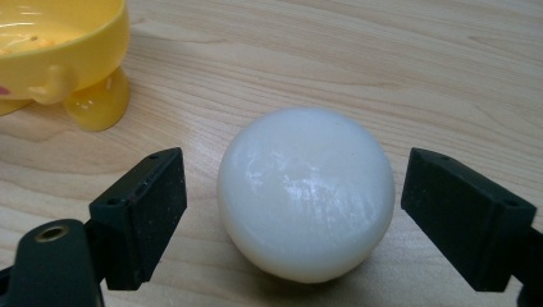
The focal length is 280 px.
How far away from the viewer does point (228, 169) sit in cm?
9.9

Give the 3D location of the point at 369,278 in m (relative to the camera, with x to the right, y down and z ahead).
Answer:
(0.041, 0.051, 0.115)

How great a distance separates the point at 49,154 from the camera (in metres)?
0.144

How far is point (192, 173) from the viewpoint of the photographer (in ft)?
0.452

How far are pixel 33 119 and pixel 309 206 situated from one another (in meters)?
0.162

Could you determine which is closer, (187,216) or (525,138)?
(187,216)

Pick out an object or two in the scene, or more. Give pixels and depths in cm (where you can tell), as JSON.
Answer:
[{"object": "white ball", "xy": [306, 192], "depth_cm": 9.3}, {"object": "yellow bowl", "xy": [58, 44]}]

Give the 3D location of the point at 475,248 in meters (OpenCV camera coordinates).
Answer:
(0.051, 0.023, 0.068)

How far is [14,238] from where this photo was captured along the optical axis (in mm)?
123

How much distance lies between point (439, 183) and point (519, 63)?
162 millimetres

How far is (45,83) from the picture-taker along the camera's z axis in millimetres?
112

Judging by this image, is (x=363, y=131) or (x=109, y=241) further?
(x=363, y=131)

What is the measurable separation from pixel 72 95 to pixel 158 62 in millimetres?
57

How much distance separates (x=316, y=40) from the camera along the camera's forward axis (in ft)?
0.614

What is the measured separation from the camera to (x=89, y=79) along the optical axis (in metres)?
0.123

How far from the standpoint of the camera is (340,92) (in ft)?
0.538

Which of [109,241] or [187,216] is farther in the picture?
[187,216]

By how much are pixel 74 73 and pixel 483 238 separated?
0.494ft
